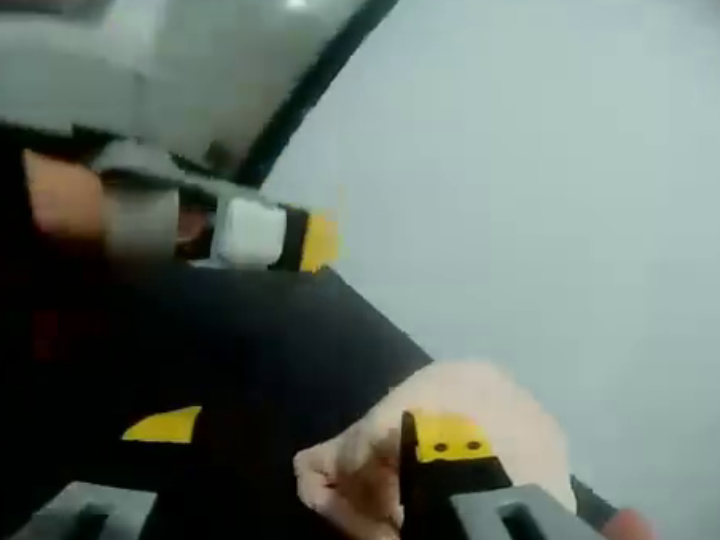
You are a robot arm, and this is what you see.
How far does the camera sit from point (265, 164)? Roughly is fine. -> 793 mm.
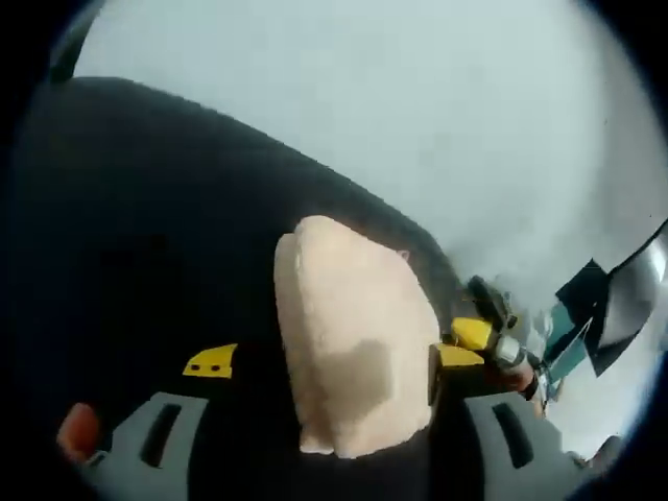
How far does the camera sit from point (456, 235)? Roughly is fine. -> 766 mm.
